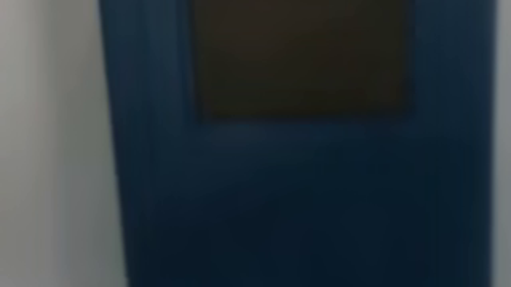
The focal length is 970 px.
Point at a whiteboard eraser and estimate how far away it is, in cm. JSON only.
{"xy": [299, 254], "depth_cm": 13.0}
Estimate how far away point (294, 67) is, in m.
0.123
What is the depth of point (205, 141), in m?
0.127
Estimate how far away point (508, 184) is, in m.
0.141
